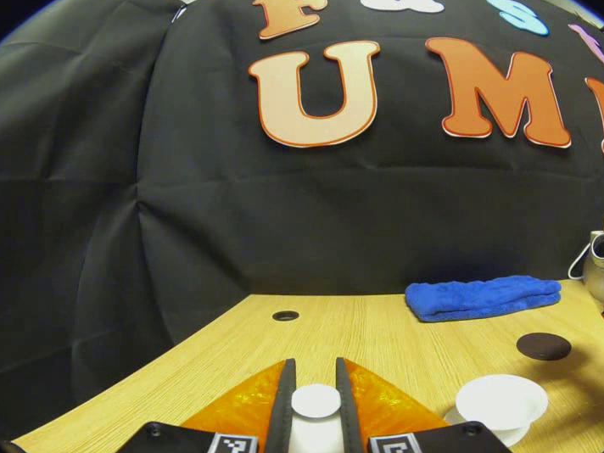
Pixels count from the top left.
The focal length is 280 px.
Relative to the camera, the spot at (x=444, y=325) sits at a depth of 43 cm.
Checking the folded blue towel at (x=481, y=297) against the wooden table at (x=377, y=341), the farther from the camera turns out to be the folded blue towel.
The open white teacup at (x=500, y=401) has a depth from the camera of 13 cm.
Measured from the camera, the farther of the spot at (x=376, y=292) and the white teacup lid at (x=315, y=401) is the spot at (x=376, y=292).
From the look of it, the spot at (x=349, y=450) is 6 cm from the camera.
Measured in 3D, the distance from the wooden table at (x=377, y=341) to the white teacup lid at (x=315, y=401) is 35 cm.
